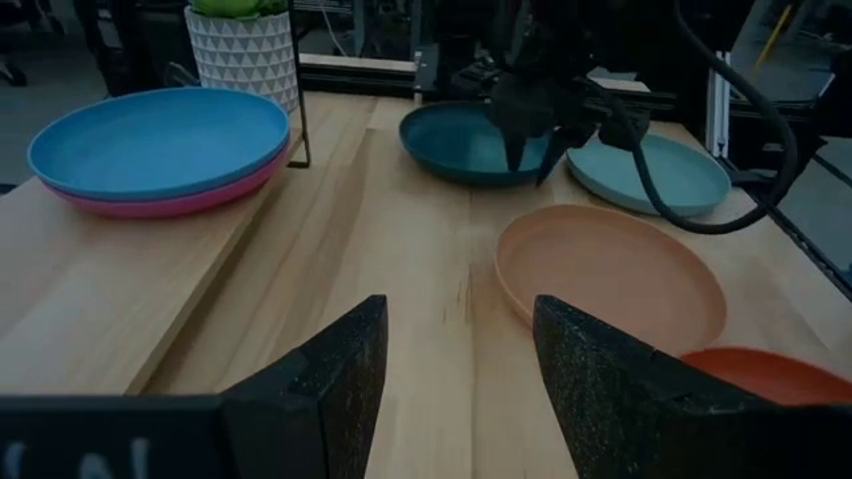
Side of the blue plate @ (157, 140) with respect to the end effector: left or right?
Left.
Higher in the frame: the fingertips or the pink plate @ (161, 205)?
The pink plate @ (161, 205).
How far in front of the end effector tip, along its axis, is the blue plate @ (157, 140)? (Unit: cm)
31.3cm.
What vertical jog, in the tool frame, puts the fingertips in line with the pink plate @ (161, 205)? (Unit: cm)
2.4cm down.
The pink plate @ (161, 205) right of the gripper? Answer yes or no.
No.
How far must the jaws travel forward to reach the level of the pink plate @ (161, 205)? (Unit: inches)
7.9in.
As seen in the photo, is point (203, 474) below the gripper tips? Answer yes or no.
Yes.
